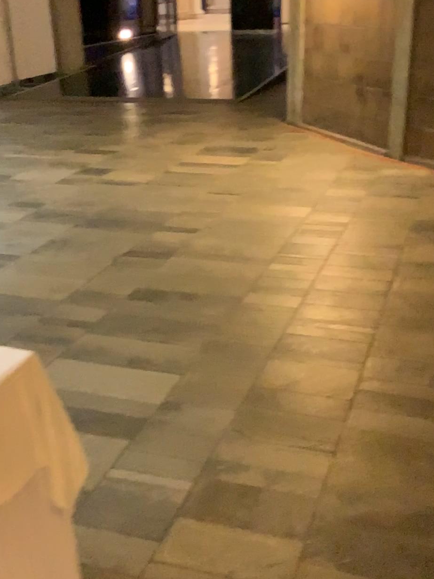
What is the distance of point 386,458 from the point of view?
8.36ft

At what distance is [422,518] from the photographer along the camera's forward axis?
7.39 ft

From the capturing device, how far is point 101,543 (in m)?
2.17

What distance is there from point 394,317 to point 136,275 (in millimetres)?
1448

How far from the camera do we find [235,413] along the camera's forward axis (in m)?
2.84

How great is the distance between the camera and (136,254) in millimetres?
4505

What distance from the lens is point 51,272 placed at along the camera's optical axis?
4281 mm

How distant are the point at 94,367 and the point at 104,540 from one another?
1.12 m

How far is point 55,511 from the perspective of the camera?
74.0 inches

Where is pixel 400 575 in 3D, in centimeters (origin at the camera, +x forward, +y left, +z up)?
(204, -50, -78)

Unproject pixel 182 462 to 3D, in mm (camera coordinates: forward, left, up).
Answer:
(2551, 119, -592)

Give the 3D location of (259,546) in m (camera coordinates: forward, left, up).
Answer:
(2.16, -0.12, -0.75)

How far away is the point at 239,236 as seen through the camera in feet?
15.6

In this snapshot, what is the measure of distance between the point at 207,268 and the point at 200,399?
4.69 ft

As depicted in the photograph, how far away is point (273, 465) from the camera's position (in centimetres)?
252
